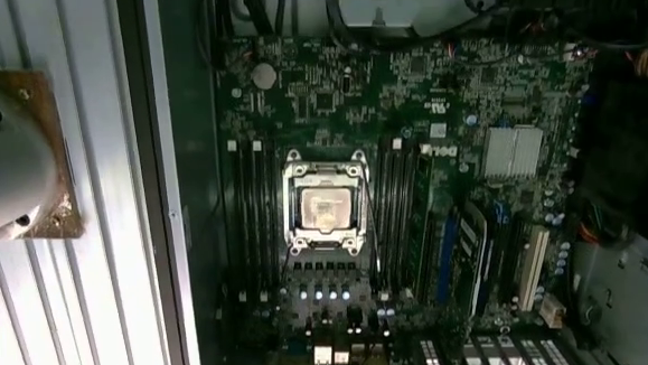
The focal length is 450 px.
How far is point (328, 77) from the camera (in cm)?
36.0
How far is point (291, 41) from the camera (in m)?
0.349
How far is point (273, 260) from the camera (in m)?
0.421
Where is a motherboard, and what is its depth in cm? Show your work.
Pixel: (396, 185)
Opposite edges: (223, 185), (571, 189)
Size in pixels = sqrt((571 - 223)^2 + (189 - 185)^2) = 348 px
True size: about 30.8 cm
Distance from the camera = focal length * true size / size in pixels = 450 * 30.8 / 348 = 39.8 cm
